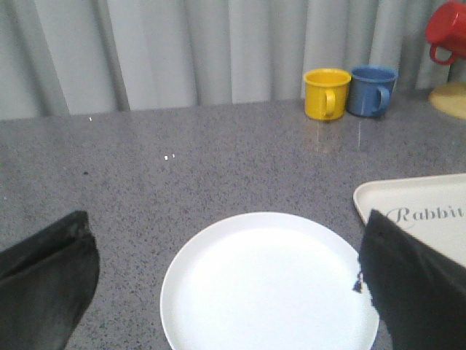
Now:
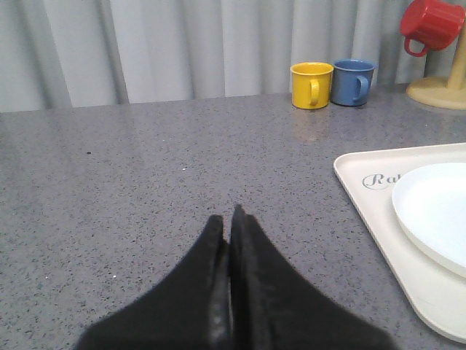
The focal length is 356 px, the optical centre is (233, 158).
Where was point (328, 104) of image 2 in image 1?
[344, 114]
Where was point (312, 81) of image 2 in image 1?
[327, 92]
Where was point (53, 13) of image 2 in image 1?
[46, 15]
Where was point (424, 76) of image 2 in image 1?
[448, 81]
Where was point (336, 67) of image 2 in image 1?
[353, 76]
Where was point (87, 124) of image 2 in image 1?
[84, 136]
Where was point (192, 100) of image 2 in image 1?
[197, 107]
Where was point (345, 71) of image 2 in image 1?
[364, 81]
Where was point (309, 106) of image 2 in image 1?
[324, 117]
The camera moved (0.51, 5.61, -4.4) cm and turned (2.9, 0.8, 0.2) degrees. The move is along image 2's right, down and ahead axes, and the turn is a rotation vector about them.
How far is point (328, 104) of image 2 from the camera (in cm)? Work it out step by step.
In image 1: (344, 114)
Lens distortion: small
Without the rotation = (344, 114) rotated by (-2.9, -0.8, -0.2) degrees = (338, 132)
Shift in y = 132 - 104 = 28 px
Pixels from centre = 132 - 158 = -26 px
Depth = (focal length * move down - pixels from centre * move ahead) / shift = (356 * 5.61 - (-26) * (-4.4)) / 28 = (1997.16 - 114.4) / 28 = 1882.76 / 28 = 67.2 cm
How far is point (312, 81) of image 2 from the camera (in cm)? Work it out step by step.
In image 1: (327, 92)
Lens distortion: small
Without the rotation = (327, 92) rotated by (-2.9, -0.8, -0.2) degrees = (321, 110)
Shift in y = 110 - 81 = 29 px
Pixels from centre = 110 - 158 = -48 px
Depth = (focal length * move down - pixels from centre * move ahead) / shift = (356 * 5.61 - (-48) * (-4.4)) / 29 = (1997.16 - 211.2) / 29 = 1785.96 / 29 = 61.6 cm
